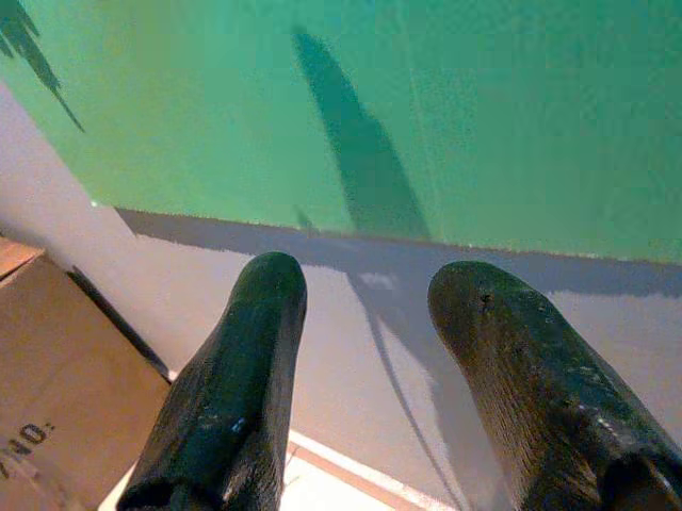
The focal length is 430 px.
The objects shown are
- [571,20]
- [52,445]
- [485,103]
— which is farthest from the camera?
[52,445]

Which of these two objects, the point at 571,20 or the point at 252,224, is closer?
the point at 571,20

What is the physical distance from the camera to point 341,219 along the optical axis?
272 mm

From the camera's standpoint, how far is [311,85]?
215mm

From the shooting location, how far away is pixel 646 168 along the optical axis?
0.525ft

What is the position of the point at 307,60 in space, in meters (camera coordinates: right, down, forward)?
(-0.014, -0.094, 0.207)

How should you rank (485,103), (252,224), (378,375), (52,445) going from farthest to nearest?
(52,445) > (378,375) > (252,224) > (485,103)

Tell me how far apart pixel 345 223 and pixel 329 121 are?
0.070 m

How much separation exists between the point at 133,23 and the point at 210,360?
0.268 meters

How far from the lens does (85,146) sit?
1.324ft

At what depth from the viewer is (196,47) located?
24.0 centimetres

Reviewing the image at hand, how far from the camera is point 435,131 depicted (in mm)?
195

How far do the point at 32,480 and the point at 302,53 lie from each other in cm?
97.4

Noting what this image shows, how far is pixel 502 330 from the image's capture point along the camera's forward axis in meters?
0.072

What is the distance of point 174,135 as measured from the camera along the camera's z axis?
0.309 meters

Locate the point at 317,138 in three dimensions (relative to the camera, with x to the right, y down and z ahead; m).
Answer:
(-0.011, -0.063, 0.237)

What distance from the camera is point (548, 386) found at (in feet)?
0.199

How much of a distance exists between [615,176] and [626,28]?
0.056 meters

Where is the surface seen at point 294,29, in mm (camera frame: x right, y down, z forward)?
(-20, -106, 200)

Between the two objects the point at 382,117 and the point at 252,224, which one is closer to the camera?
the point at 382,117

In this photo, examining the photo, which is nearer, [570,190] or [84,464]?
[570,190]

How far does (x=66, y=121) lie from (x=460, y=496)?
0.615 metres

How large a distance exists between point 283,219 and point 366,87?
130 millimetres
